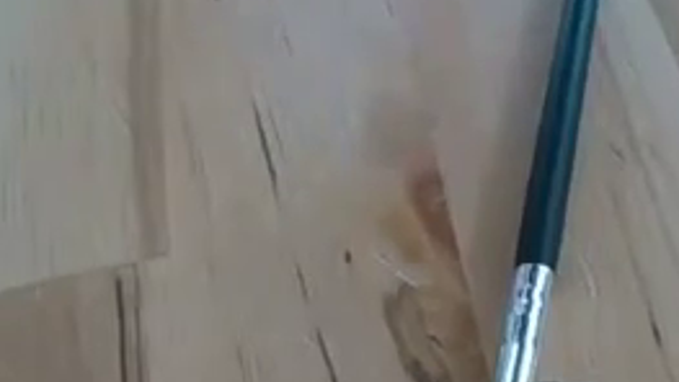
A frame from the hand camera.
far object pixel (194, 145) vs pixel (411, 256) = pixel (194, 145)
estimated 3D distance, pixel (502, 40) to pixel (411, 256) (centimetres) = 4.6
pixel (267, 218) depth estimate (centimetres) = 13.6
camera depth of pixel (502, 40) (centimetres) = 14.7
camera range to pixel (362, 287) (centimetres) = 12.5
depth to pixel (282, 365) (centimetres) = 12.1
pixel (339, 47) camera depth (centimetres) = 15.4
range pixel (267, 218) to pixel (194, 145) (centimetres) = 2.1
